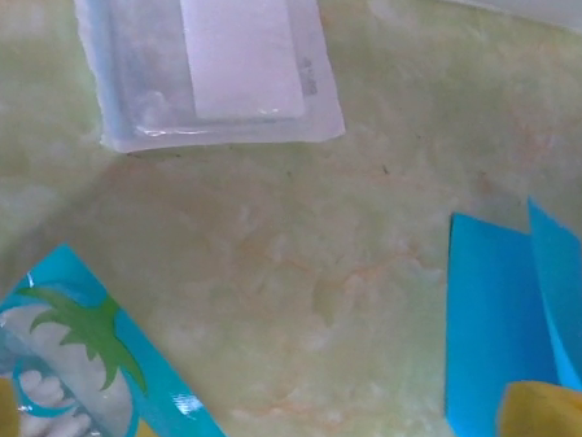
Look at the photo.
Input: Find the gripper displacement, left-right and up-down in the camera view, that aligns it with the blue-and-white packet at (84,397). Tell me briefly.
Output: Approximately 53 millimeters left and 53 millimeters down.
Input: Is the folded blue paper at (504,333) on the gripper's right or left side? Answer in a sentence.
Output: It's right for the folded blue paper at (504,333).
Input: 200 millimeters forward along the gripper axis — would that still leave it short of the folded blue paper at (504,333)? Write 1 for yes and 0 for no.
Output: 0
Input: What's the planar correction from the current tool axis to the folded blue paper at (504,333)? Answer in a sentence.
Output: You'd move 125 millimeters right and 105 millimeters down.
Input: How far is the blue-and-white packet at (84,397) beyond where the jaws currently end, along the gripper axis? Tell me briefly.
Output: 39 millimeters more.
